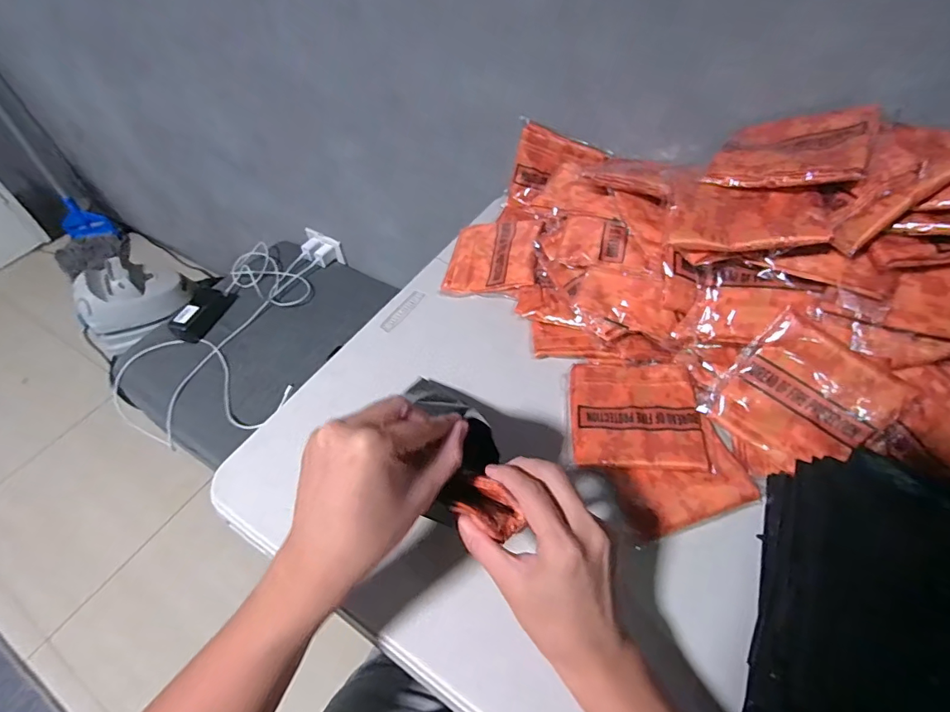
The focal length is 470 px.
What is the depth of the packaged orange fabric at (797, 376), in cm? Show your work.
Edge pixels: (739, 354), (883, 445)
True size ≈ 16.0 cm
Size in the image = √((883 − 739)² + (445 − 354)²) = 170 px
Distance from the camera = focal length × true size / size in the image = 470 × 16.0 / 170 = 44.2 cm
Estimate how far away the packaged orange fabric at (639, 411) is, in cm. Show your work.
Edge pixels: (569, 417), (702, 417)
True size ≈ 13.7 cm
Size in the image = 702 − 569 = 133 px
Distance from the camera = focal length × true size / size in the image = 470 × 13.7 / 133 = 48.4 cm
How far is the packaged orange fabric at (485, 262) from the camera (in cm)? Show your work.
Edge pixels: (449, 261), (535, 261)
True size ≈ 11.6 cm
Size in the image = 535 − 449 = 86 px
Distance from the camera = focal length × true size / size in the image = 470 × 11.6 / 86 = 63.4 cm
